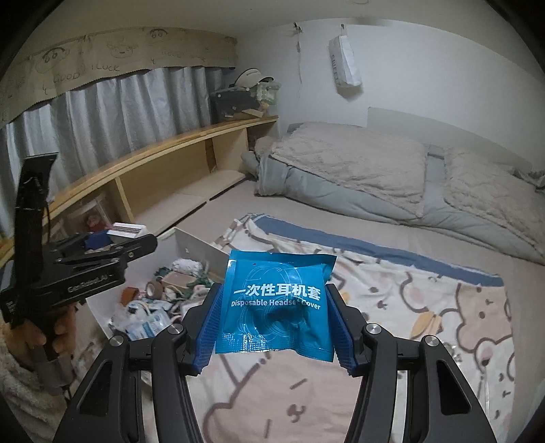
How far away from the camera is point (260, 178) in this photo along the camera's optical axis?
88.4 centimetres

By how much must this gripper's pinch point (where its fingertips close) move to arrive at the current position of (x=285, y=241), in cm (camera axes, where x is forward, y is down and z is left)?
(49.3, -1.6, -3.3)

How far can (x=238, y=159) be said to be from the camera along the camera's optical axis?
1.09 meters

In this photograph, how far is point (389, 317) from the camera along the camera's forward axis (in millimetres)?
399

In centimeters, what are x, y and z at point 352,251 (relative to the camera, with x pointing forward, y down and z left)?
(56.0, 4.8, -21.8)

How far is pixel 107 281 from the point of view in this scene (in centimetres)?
11.6

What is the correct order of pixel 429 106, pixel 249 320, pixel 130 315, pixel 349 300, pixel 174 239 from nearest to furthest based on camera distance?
1. pixel 249 320
2. pixel 130 315
3. pixel 349 300
4. pixel 174 239
5. pixel 429 106

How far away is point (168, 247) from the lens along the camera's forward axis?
515 mm

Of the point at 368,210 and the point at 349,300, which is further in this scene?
the point at 368,210

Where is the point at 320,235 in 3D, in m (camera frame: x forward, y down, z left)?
(0.648, 0.001, -0.145)

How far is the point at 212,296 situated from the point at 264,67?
4.670ft

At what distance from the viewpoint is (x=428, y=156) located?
79.3 centimetres

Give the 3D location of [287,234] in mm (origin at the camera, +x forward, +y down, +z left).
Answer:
(662, -1, -43)

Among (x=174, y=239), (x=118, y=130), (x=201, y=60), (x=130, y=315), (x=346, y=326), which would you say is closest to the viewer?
(x=346, y=326)

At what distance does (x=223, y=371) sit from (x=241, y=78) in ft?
4.26

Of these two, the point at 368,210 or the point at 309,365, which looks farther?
the point at 368,210

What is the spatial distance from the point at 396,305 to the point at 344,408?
10.76 inches

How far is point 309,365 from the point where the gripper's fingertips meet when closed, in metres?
0.30

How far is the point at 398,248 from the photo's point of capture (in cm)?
61.5

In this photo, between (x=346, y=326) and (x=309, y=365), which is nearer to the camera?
(x=346, y=326)

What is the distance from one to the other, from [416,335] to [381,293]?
141mm

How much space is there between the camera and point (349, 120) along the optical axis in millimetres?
1001

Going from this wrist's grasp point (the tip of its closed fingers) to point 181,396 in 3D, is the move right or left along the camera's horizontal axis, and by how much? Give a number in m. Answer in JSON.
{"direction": "left", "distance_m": 0.028}

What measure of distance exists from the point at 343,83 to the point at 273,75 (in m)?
0.47

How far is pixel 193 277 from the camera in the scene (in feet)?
1.56

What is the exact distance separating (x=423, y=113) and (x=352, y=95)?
0.41 m

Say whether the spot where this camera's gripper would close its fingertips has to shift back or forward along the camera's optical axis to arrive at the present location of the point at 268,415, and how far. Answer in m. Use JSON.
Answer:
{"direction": "forward", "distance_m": 0.129}
